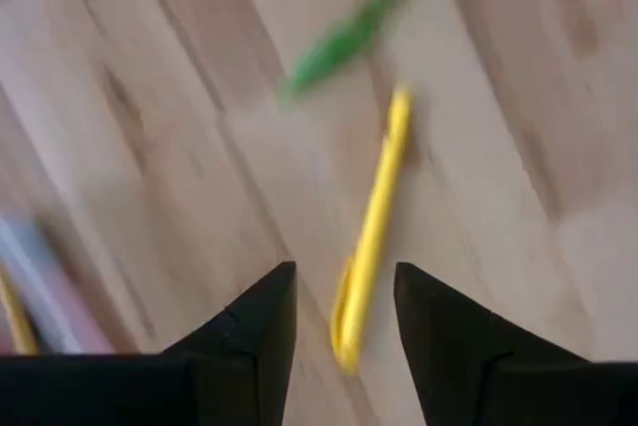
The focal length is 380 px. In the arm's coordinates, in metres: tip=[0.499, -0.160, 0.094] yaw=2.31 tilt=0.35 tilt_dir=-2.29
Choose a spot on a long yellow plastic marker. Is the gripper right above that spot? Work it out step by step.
Long yellow plastic marker: pixel (357, 279)
Spot straight below the gripper: (345, 254)
Gap right in the picture ≈ 0.005 m
Gap up in the picture ≈ -0.012 m
Picture right, in the arm's axes = (cos(yaw), sin(yaw)) = (cos(2.31), sin(2.31)) = (-0.674, 0.739)
Picture up, in the arm's axes = (-sin(yaw), cos(yaw)) = (-0.739, -0.674)
Move = gap right * picture right + gap up * picture up = 0.005 * (-0.674, 0.739) + (-0.012) * (-0.739, -0.674) = (0.005, 0.012) m
New position = tip + move = (0.499, -0.160) + (0.005, 0.012) = (0.504, -0.148) m
Distance to move = sqrt(0.005^2 + 0.012^2) = 0.013 m
Lined up (within 0.02 m)? 0.013 < 0.02, so yes
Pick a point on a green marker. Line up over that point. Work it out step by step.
Green marker: pixel (346, 40)
Spot straight below the gripper: (345, 254)
Gap right in the picture ≈ 0.001 m
Gap up in the picture ≈ 0.102 m
Picture right, in the arm's axes = (cos(yaw), sin(yaw)) = (cos(2.31), sin(2.31)) = (-0.674, 0.739)
Picture up, in the arm's axes = (-sin(yaw), cos(yaw)) = (-0.739, -0.674)
Move = gap right * picture right + gap up * picture up = 0.001 * (-0.674, 0.739) + 0.102 * (-0.739, -0.674) = (-0.076, -0.068) m
New position = tip + move = (0.499, -0.160) + (-0.076, -0.068) = (0.423, -0.228) m
Distance to move = sqrt((-0.076)^2 + (-0.068)^2) = 0.102 m
Lined up before the move (within 0.02 m)? 0.102 >= 0.02, so no
